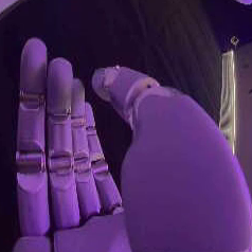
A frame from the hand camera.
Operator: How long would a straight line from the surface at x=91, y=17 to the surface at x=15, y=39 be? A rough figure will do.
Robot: roughly 17 centimetres
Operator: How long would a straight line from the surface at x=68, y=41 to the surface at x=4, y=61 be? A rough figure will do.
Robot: roughly 12 centimetres
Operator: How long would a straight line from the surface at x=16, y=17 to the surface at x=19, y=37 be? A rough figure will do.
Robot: roughly 3 centimetres
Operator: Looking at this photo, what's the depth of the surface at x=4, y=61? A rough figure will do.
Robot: The surface at x=4, y=61 sits about 17 centimetres away.
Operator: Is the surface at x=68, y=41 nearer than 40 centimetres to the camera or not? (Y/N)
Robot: Y
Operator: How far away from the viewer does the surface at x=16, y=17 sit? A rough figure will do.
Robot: Roughly 17 centimetres from the viewpoint.
